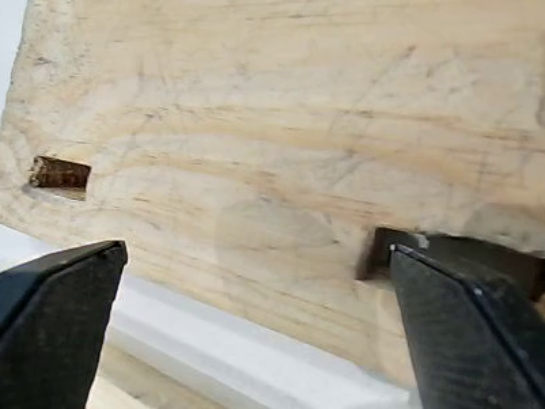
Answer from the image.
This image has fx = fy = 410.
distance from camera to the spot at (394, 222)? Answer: Approx. 9.8 centimeters.
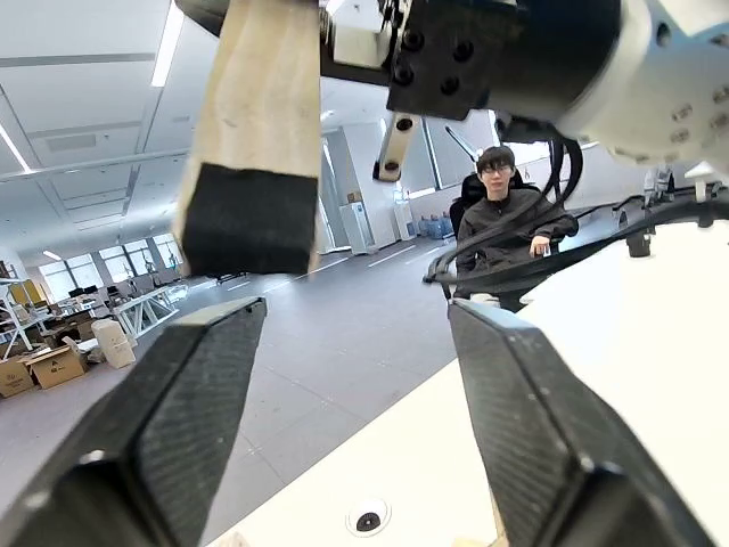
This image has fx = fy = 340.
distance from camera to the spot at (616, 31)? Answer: Approx. 13.5 centimeters.
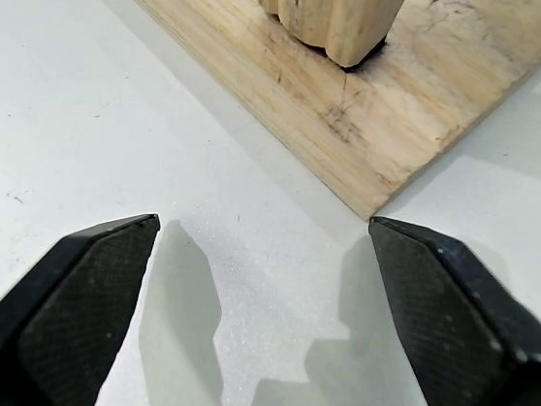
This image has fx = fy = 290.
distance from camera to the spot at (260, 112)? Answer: Approx. 12.6 centimeters.
